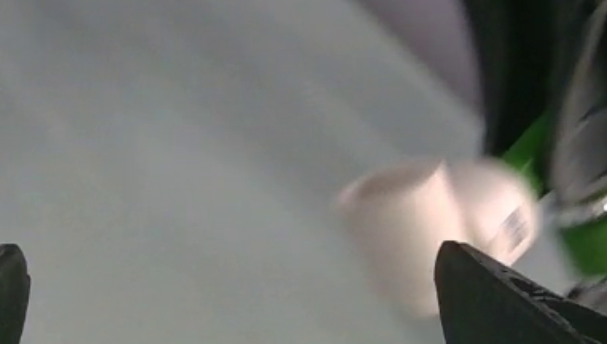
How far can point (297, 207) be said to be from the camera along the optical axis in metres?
0.574

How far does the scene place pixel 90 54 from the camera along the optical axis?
0.570m

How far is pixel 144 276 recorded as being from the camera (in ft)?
1.517

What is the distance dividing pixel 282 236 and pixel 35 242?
19.2 centimetres

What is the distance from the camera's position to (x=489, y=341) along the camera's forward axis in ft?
0.395

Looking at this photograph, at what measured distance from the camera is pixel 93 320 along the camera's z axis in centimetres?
42.4

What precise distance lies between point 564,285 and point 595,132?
1.528 feet

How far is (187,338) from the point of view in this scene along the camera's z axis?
44.9 cm

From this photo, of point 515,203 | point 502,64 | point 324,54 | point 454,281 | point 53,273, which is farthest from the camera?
point 324,54

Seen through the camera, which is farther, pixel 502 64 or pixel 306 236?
pixel 306 236

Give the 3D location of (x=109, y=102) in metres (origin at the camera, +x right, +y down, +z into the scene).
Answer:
(-0.159, -0.056, 0.546)

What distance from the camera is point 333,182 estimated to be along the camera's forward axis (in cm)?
61.4

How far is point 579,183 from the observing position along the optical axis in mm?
242

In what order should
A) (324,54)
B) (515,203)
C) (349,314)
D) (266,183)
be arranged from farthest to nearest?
(324,54) → (266,183) → (349,314) → (515,203)

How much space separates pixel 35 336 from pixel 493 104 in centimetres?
29.5

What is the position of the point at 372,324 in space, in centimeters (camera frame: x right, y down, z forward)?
(5.1, 11.7, 53.3)

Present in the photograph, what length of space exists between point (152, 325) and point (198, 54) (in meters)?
0.288

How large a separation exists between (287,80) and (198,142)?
0.484ft

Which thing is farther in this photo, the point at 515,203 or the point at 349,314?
the point at 349,314

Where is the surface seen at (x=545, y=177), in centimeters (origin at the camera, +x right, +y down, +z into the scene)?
(8.1, 0.2, 24.0)

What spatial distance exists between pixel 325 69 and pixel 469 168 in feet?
1.698

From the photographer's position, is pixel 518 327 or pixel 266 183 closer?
pixel 518 327

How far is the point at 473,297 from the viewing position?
0.129 metres
